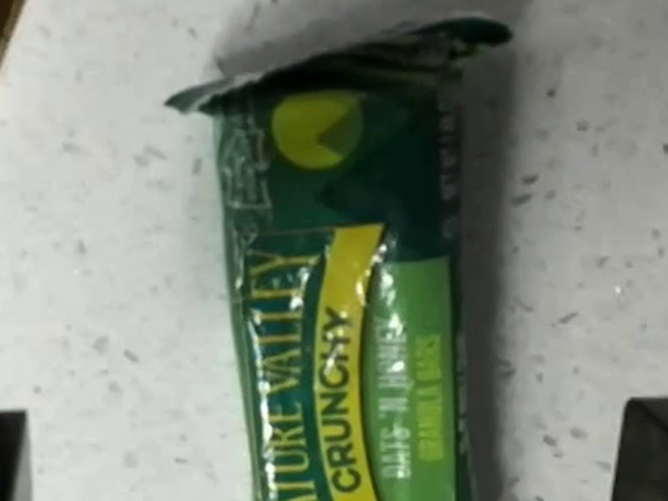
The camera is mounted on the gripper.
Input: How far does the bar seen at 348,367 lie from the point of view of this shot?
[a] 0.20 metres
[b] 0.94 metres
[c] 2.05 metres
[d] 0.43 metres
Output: [a]
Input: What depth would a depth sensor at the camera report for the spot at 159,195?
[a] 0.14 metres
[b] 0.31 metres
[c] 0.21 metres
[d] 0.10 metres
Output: [c]
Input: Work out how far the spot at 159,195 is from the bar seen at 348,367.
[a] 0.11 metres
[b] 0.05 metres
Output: [b]
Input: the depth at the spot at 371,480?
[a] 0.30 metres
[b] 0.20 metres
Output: [b]
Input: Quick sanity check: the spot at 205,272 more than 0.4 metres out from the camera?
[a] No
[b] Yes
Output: [a]
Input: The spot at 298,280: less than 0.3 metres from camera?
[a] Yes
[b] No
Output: [a]
